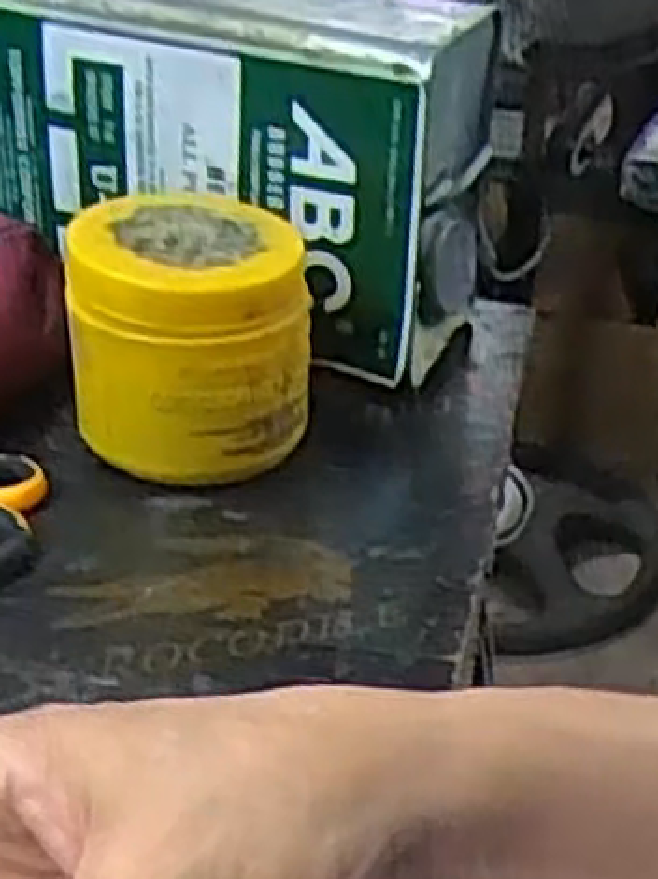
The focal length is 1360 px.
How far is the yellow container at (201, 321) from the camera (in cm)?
55.9
